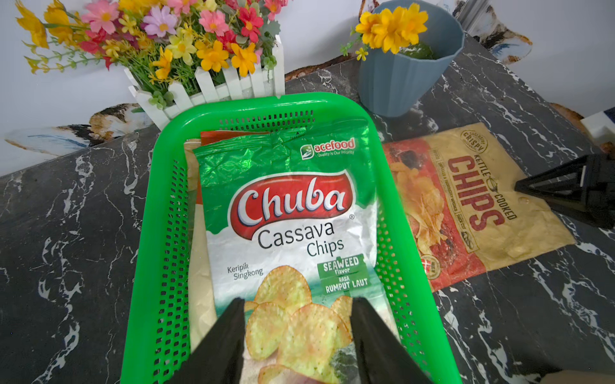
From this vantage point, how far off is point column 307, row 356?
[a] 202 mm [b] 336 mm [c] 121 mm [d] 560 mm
[a] 202 mm
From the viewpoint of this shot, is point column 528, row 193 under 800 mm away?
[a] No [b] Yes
[b] Yes
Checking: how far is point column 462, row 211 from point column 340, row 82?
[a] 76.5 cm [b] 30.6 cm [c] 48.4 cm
[b] 30.6 cm
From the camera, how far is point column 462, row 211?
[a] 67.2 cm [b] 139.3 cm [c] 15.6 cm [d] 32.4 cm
[d] 32.4 cm
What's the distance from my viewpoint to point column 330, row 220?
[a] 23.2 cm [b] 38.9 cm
[a] 23.2 cm
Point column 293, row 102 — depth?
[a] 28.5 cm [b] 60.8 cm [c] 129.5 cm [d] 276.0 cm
[a] 28.5 cm
